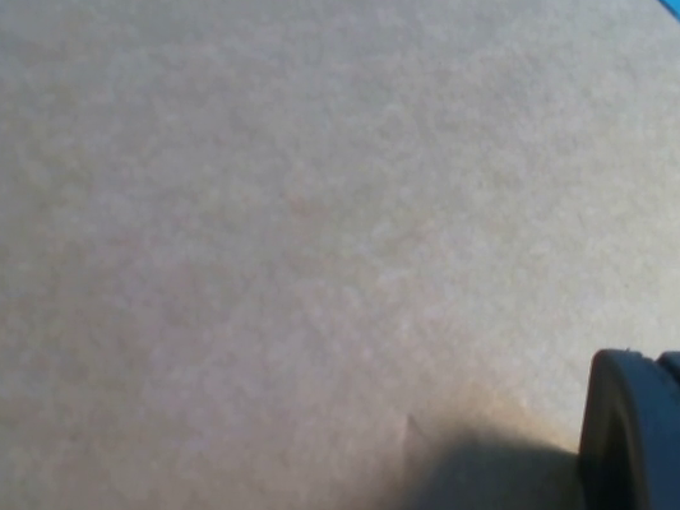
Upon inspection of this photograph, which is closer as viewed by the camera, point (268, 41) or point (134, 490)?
point (134, 490)

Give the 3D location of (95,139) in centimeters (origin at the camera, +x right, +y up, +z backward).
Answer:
(-3.9, 1.8, -12.5)

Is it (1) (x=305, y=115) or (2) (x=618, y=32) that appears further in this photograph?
(2) (x=618, y=32)

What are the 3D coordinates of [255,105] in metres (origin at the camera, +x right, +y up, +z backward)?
(-0.015, 0.027, -0.142)

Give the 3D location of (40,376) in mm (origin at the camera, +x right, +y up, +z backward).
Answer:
(-39, -16, -102)

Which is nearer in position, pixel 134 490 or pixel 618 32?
pixel 134 490

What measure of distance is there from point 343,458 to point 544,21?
13.2 cm

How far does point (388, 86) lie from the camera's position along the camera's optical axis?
0.522ft

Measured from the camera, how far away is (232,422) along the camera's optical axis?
108 millimetres

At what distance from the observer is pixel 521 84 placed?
0.177 meters

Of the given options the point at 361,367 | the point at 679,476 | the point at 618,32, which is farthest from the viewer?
the point at 618,32

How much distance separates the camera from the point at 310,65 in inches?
6.04

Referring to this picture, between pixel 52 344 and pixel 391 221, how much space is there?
0.061 metres

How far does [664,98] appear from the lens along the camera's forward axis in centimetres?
19.7

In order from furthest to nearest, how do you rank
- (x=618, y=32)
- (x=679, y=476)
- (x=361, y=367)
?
(x=618, y=32) → (x=361, y=367) → (x=679, y=476)

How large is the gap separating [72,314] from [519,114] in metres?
0.106

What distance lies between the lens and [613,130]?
18.0cm

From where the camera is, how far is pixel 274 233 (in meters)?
0.128

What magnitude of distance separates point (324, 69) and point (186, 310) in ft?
0.207

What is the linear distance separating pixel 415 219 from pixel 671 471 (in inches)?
2.69

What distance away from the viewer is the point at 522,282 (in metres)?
0.143

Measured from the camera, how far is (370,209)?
0.455 ft

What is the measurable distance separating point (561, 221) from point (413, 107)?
3.8 centimetres
